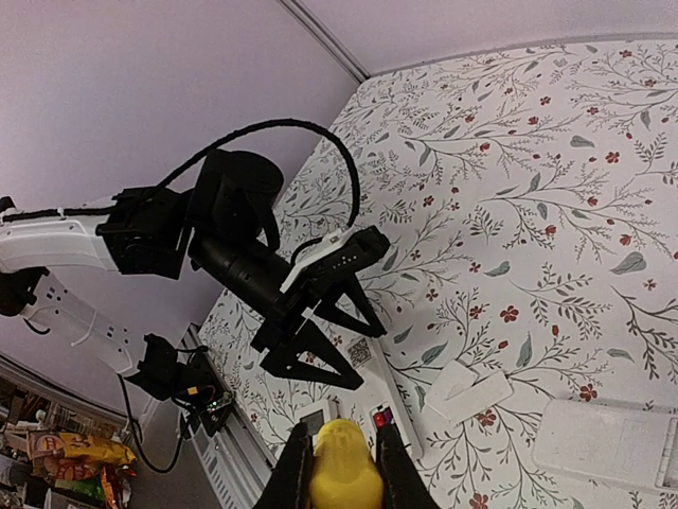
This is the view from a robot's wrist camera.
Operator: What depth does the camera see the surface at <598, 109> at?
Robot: 12.9 in.
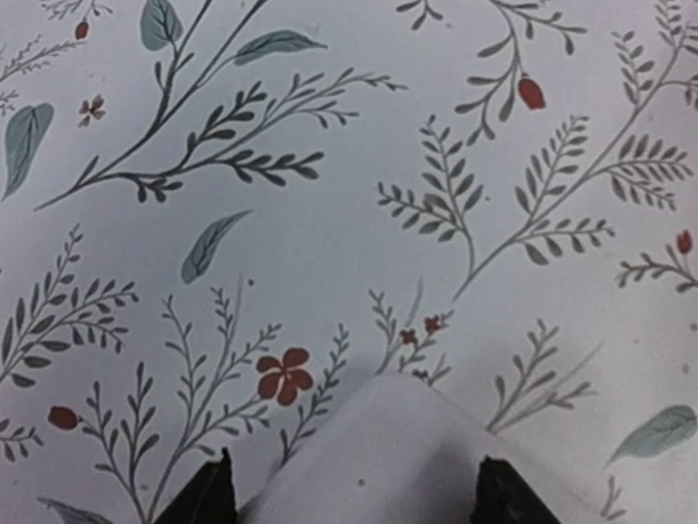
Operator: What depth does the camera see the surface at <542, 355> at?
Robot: 4.9 in.
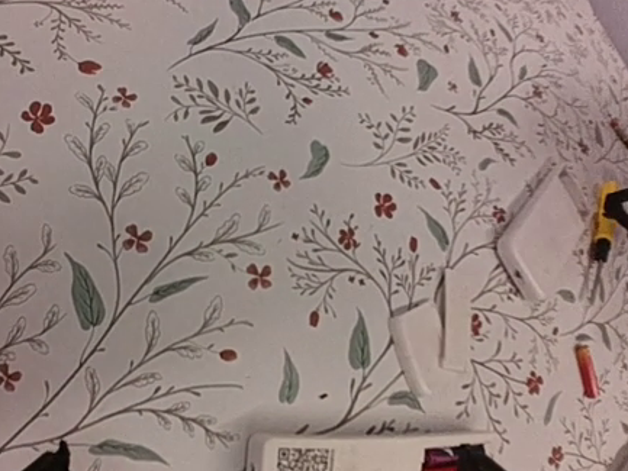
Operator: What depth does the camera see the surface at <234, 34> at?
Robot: 10.9 in.
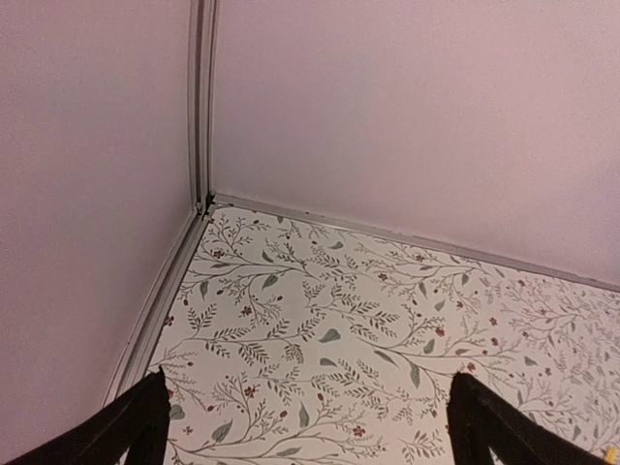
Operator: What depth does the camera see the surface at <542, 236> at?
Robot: 22.5 in.
